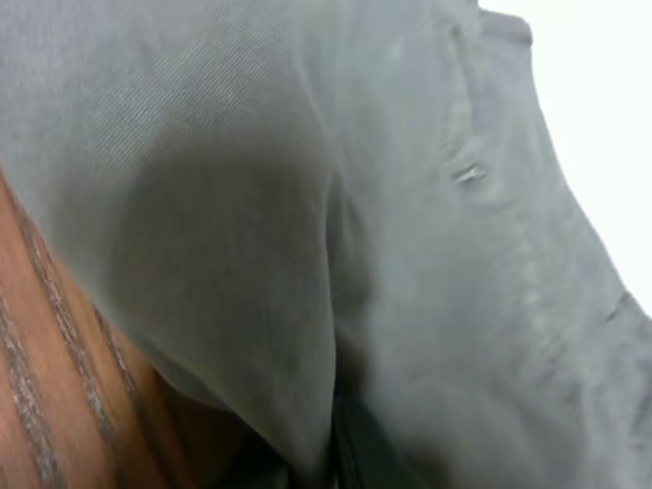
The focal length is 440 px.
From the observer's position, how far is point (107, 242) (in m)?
0.104

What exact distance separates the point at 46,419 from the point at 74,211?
0.047 metres

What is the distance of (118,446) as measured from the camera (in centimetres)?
9.9

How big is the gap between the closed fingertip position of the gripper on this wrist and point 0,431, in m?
0.065

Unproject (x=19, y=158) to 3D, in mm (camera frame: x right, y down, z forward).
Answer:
(-72, -20, 101)

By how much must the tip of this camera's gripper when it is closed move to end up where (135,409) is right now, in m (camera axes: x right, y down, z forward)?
(-0.041, 0.005, 0.006)

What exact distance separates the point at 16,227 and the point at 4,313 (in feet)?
0.062

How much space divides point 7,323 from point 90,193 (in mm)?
34

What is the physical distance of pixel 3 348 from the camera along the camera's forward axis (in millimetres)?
91

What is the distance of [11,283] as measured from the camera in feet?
0.308

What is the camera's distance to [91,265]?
10.2cm

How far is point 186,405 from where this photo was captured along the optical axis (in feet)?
0.354

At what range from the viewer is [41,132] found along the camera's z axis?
0.103m

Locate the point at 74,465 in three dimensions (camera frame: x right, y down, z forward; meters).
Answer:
(-0.055, 0.048, 0.094)

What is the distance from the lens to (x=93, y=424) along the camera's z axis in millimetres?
97

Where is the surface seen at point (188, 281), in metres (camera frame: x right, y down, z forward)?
(-0.034, 0.009, 0.106)

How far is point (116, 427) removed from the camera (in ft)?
0.325

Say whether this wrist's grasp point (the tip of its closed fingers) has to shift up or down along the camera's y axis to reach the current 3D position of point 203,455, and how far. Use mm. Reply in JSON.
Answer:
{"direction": "down", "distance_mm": 19}

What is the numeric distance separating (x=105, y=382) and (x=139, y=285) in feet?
0.075

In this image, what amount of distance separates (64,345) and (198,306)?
0.030 m

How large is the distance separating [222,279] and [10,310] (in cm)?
4.6
